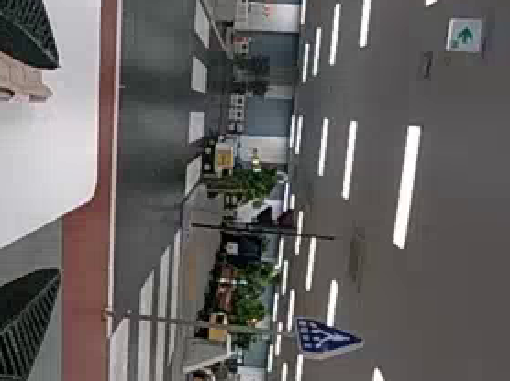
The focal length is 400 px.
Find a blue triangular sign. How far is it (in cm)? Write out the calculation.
Pixel: (327, 337)
Opposite edges: (297, 336), (356, 348)
Size in the image = sqrt((356 - 297)**2 + (348 - 336)**2) = 60 px
True size ~ 42.9 cm
Depth = focal length * true size / size in the image = 400 * 42.9 / 60 = 286.0 cm
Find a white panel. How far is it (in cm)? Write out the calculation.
Pixel: (465, 35)
Opposite edges: (448, 35), (481, 35)
Size in the image = 481 - 448 = 33 px
True size ~ 22.5 cm
Depth = focal length * true size / size in the image = 400 * 22.5 / 33 = 272.7 cm
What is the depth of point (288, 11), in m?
13.812
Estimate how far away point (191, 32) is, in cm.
640.6
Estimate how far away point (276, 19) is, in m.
13.931
